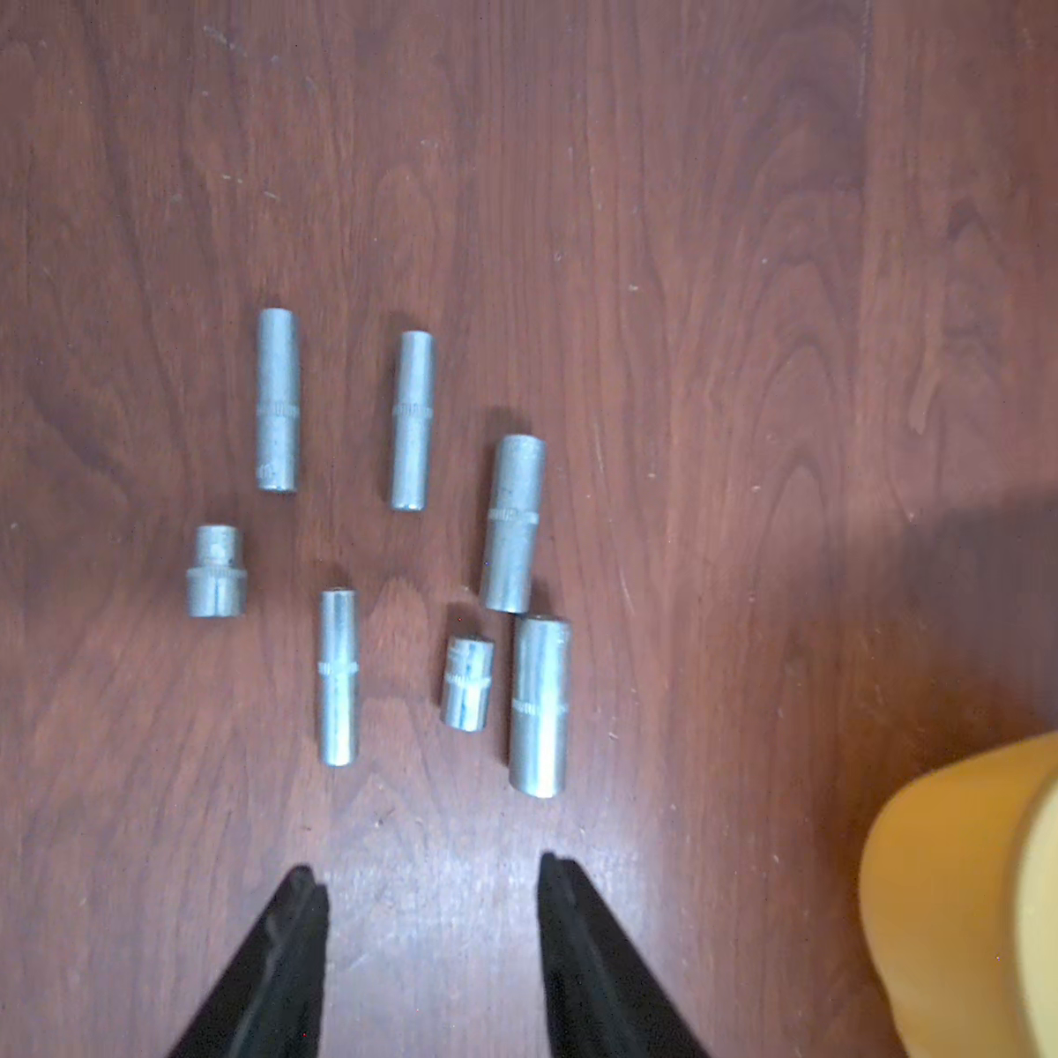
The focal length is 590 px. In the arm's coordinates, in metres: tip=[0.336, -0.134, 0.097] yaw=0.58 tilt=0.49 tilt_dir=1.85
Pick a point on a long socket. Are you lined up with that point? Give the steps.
Long socket: at (337, 707)
Where the gripper would land: (398, 711)
Gap right in the picture ≈ -0.018 m
Gap up in the picture ≈ 0.005 m
Picture right, in the arm's axes = (cos(yaw), sin(yaw)) = (cos(0.58), sin(0.58)) = (0.836, 0.548)
Picture up, in the arm's axes = (-sin(yaw), cos(yaw)) = (-0.548, 0.836)
Move = gap right × picture right + gap up × picture up = -0.018 × (0.836, 0.548) + 0.005 × (-0.548, 0.836) = (-0.018, -0.006) m
Goal = tip + move = (0.336, -0.134) + (-0.018, -0.006) = (0.318, -0.140) m
Length of the move = √((-0.018)² + (-0.006)²) = 0.019 m
Lined up (within 0.02 m)? 0.019 < 0.02, so yes
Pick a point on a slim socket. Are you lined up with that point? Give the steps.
Slim socket: at (513, 516)
Where the gripper would land: (398, 711)
Gap right in the picture ≈ 0.033 m
Gap up in the picture ≈ 0.055 m
Picture right, in the arm's axes = (cos(yaw), sin(yaw)) = (cos(0.58), sin(0.58)) = (0.836, 0.548)
Picture up, in the arm's axes = (-sin(yaw), cos(yaw)) = (-0.548, 0.836)
Move = gap right × picture right + gap up × picture up = 0.033 × (0.836, 0.548) + 0.055 × (-0.548, 0.836) = (-0.003, 0.064) m
Goal = tip + move = (0.336, -0.134) + (-0.003, 0.064) = (0.333, -0.070) m
Length of the move = √((-0.003)² + 0.064²) = 0.064 m
Lined up (within 0.02 m)? 0.064 ≥ 0.02, so no
